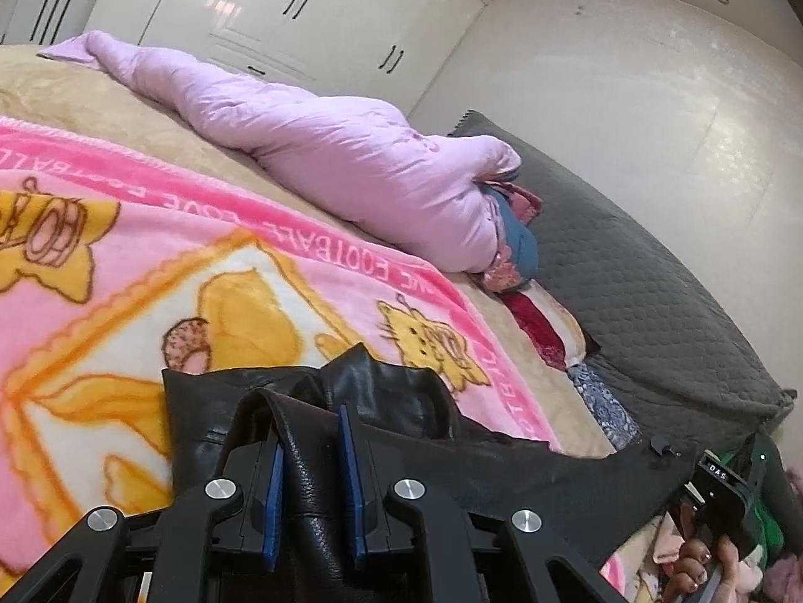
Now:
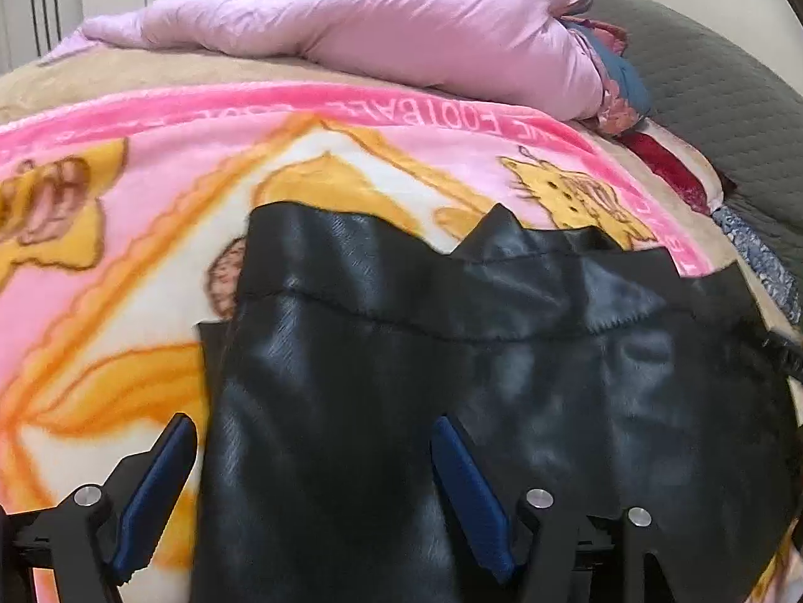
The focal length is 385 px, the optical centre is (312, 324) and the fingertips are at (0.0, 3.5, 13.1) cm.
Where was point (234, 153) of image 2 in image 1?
[191, 248]
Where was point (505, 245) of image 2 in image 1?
[357, 370]
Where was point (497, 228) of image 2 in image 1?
[355, 358]
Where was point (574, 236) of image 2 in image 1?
[413, 373]
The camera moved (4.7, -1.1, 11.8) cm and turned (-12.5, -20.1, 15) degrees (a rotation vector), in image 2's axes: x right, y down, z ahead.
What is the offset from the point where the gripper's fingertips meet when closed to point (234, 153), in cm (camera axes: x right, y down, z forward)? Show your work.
Match in image 1: (191, 248)
Lens distortion: large, but it mostly cancels out here
With the camera's turn undone = (191, 248) rotated by (12.5, 20.1, -15) degrees = (299, 180)
Parallax in x = 299 - 234 = 65 px
Pixels from centre = 299 - 312 = -13 px
Depth = (focal length * move right - pixels from centre * move ahead) / parallax = (385 * 4.7 - (-13) * 11.8) / 65 = (1809.5 - (-153.4)) / 65 = 1962.9 / 65 = 30.2 cm
Right of the camera: about -6.7 cm
Down from the camera: about -14.6 cm
Offset = (right, down, depth) - fingertips = (-6.7, -14.6, 30.2) - (0.0, 3.5, 13.1) = (-6.7, -18.1, 17.1) cm
Would the fingertips close on that exact spot? no
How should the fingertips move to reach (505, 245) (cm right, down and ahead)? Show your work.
Match in image 1: (357, 370)
Lens distortion: too large to triangulate
Depth: about 19.6 cm
Right of the camera: about 11.0 cm
Down from the camera: about -4.5 cm
Offset = (right, down, depth) - fingertips = (11.0, -4.5, 19.6) - (0.0, 3.5, 13.1) = (11.0, -8.0, 6.5) cm
Would the fingertips close on that exact spot? no
